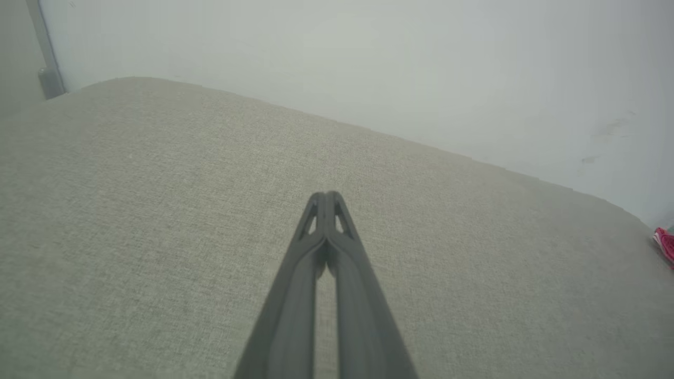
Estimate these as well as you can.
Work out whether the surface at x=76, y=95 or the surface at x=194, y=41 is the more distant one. The surface at x=194, y=41
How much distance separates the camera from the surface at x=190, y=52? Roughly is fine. Roughly 0.61 m
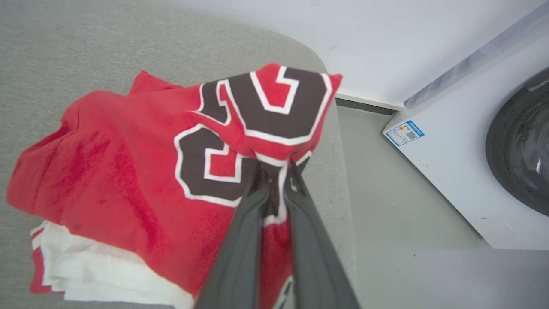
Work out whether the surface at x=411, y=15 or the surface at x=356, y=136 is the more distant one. The surface at x=356, y=136
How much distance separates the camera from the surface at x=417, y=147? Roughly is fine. Roughly 0.78 m
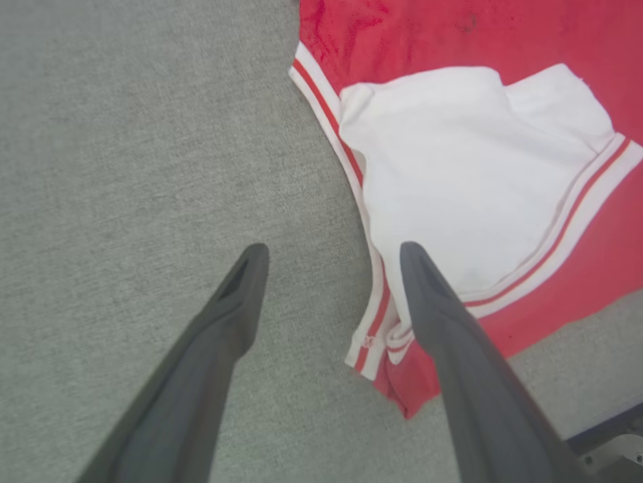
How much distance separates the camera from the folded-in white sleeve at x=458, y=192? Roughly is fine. Roughly 0.16 m
